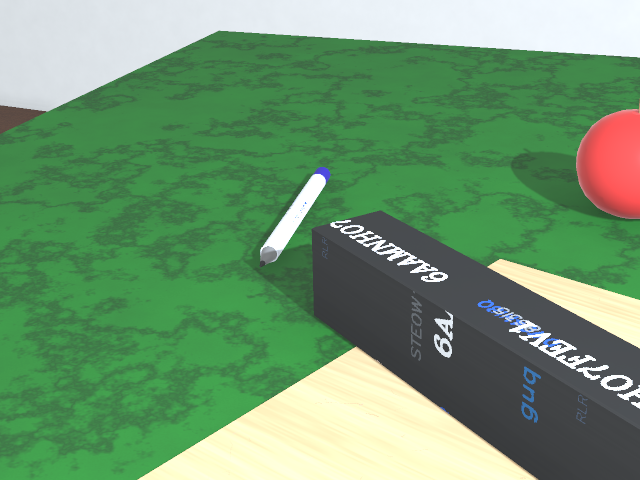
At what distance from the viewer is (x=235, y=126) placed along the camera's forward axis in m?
0.811

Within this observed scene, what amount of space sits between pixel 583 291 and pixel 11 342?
283mm

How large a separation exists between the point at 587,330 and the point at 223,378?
16.1cm

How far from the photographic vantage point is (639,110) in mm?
607

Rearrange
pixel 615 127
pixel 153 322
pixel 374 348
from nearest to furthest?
pixel 374 348
pixel 153 322
pixel 615 127

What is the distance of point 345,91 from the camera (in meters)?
0.897

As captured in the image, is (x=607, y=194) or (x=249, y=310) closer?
(x=249, y=310)

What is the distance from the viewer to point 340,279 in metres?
0.485

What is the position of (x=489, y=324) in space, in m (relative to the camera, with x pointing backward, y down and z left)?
(-0.405, 0.032, -0.065)

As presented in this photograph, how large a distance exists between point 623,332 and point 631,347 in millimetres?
112

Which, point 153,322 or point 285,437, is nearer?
point 285,437

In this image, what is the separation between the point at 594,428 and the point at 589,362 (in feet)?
0.092

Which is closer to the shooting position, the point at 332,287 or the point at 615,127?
the point at 332,287

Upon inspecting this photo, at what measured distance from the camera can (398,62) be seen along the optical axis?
3.236 feet

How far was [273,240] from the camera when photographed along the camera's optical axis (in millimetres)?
579

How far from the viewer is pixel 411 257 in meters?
0.463

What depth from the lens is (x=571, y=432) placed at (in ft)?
1.208

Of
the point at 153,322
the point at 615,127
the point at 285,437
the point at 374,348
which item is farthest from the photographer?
the point at 615,127

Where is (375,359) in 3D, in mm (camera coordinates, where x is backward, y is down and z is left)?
(-474, 54, -25)

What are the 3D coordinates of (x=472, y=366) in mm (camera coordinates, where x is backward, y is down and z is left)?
(-410, 49, -59)

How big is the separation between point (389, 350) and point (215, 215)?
21.4cm

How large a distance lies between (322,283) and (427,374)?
8.3 centimetres

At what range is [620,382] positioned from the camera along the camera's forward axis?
0.364m
